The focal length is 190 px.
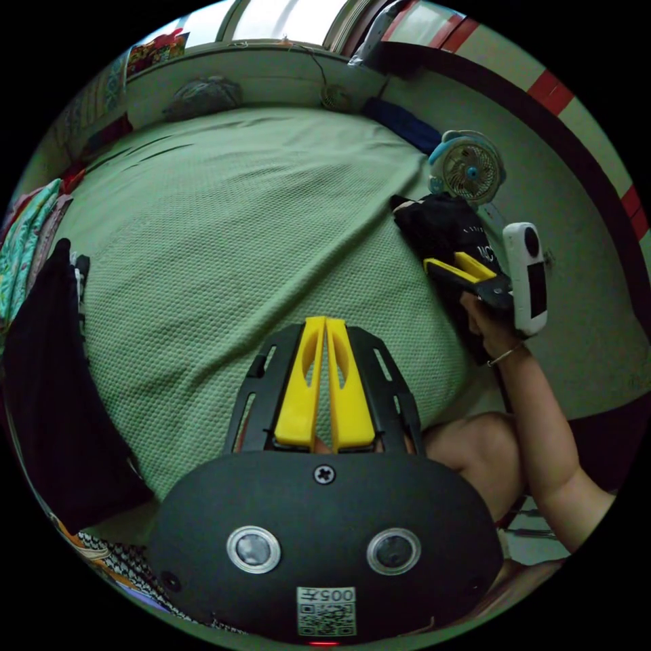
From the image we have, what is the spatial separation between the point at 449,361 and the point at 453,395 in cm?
5.6

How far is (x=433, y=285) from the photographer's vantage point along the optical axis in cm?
28.6

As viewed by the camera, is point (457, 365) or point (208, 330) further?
point (457, 365)

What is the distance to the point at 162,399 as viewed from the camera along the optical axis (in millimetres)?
145

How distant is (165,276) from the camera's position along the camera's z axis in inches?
6.82

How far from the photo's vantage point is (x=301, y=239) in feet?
0.789

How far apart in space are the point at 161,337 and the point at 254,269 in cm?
13.3

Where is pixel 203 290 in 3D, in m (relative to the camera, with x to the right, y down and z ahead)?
(-0.141, -0.046, 0.186)

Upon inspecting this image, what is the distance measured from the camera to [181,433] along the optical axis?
144mm

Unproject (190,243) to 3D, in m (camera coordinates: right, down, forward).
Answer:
(-0.179, -0.114, 0.193)

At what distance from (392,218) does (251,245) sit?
9.88 inches

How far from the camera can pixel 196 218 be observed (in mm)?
205

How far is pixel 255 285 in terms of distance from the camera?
20.5cm

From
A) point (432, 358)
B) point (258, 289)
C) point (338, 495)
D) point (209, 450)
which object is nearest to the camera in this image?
point (338, 495)

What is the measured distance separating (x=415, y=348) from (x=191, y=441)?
29.0cm

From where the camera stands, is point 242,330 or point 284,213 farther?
point 284,213

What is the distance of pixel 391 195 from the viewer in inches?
12.03

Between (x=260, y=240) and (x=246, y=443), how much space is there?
9.39 inches

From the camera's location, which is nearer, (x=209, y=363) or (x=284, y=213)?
(x=209, y=363)

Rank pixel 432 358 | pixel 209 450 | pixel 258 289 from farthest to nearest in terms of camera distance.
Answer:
pixel 432 358 → pixel 258 289 → pixel 209 450

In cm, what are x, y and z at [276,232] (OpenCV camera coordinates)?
(-7.1, -13.4, 23.4)

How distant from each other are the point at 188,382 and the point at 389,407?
19.0cm

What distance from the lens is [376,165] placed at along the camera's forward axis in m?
0.380
